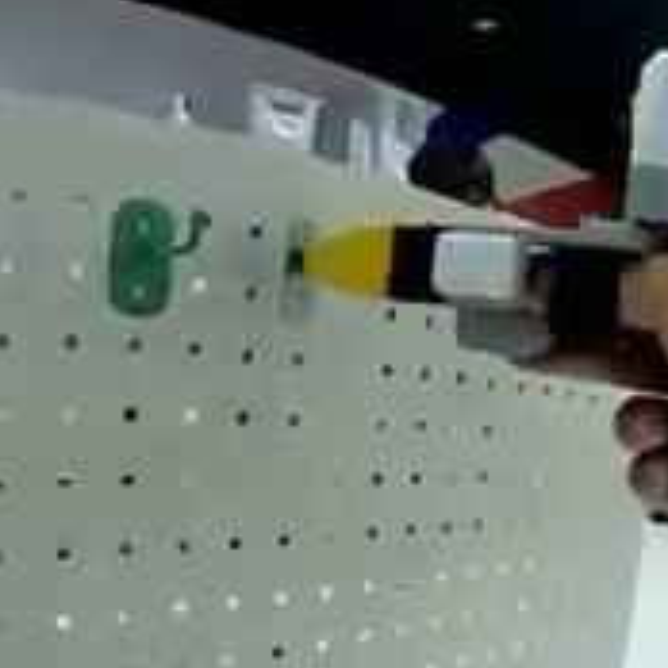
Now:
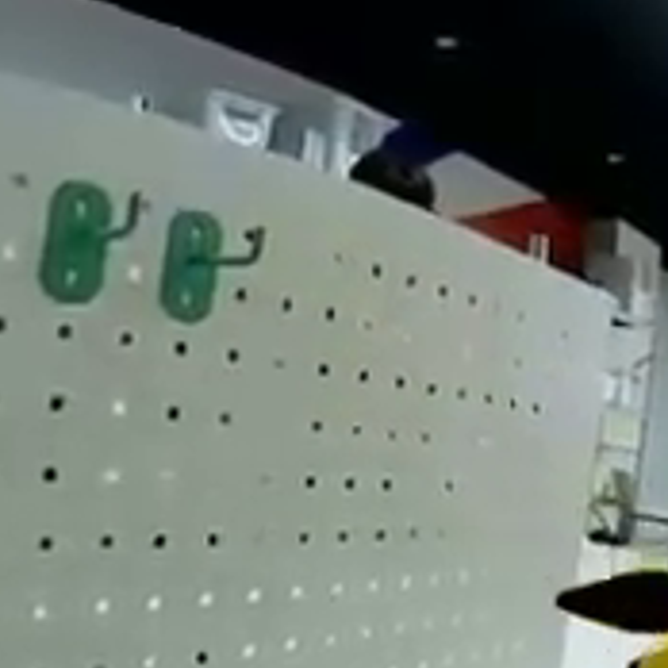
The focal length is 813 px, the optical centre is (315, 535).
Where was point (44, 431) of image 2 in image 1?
[118, 443]
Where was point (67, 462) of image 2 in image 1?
[142, 471]
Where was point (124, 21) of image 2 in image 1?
[163, 19]
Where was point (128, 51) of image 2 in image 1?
[169, 50]
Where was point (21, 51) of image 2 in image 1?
[61, 55]
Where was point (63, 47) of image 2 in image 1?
[103, 49]
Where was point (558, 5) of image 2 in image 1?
out of view
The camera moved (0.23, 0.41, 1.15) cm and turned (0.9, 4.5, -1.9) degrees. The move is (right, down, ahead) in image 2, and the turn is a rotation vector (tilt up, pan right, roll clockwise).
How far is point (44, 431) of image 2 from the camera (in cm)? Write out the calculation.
In image 1: (118, 443)
Lens distortion: too large to triangulate
Estimated depth ≈ 28.0 cm
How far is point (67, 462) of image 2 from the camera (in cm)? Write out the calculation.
In image 1: (142, 471)
Lens distortion: too large to triangulate
Estimated depth ≈ 28.9 cm
